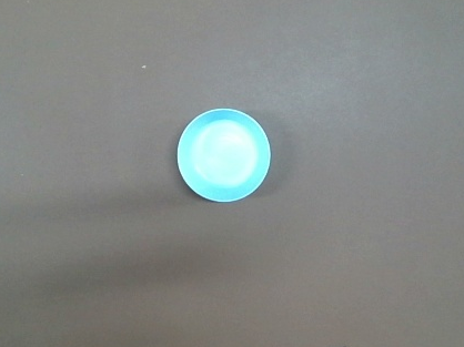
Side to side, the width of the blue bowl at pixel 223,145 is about 12 cm.
